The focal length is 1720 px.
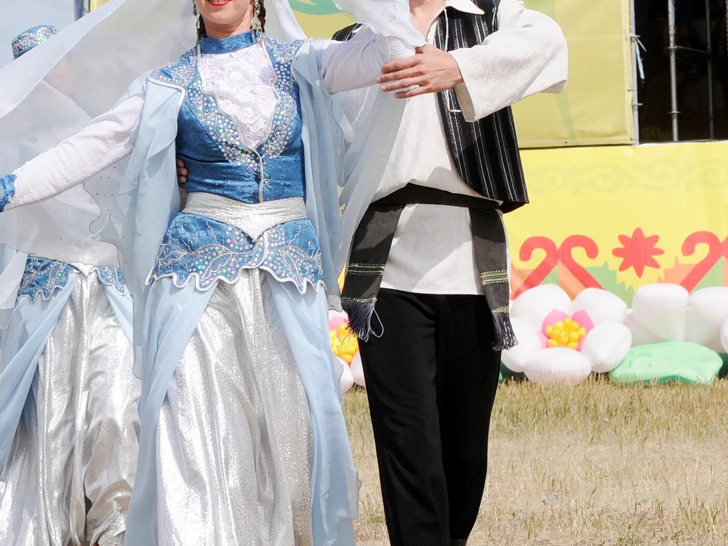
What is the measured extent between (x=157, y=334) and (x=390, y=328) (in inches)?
22.3

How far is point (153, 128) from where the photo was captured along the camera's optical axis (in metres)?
4.15

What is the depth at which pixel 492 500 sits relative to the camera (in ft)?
24.1

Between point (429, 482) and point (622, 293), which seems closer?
point (429, 482)

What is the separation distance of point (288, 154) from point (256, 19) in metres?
0.42

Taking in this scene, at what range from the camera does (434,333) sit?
160 inches

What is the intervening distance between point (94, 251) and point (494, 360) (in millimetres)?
1893

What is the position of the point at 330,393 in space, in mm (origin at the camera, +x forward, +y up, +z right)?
(4114, -288, -81)

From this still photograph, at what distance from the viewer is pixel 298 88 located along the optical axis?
4251mm

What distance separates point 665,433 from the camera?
9369 millimetres

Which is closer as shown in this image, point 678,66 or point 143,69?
point 143,69

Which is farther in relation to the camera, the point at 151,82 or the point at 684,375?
the point at 684,375

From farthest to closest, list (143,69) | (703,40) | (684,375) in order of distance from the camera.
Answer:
(703,40) > (684,375) > (143,69)

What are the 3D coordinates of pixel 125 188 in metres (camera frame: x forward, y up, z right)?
(4.27, 0.21, -0.60)

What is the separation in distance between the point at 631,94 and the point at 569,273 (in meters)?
1.48

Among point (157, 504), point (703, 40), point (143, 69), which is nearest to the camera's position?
point (157, 504)

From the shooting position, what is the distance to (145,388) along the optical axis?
4.10 meters

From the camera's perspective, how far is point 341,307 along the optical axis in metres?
4.14

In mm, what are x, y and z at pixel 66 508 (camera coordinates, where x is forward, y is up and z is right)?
(5808, -804, -1015)

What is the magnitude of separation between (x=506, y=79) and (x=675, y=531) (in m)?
2.84

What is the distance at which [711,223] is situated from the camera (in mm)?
13238

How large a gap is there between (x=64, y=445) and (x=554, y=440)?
411cm

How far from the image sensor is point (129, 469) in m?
5.87
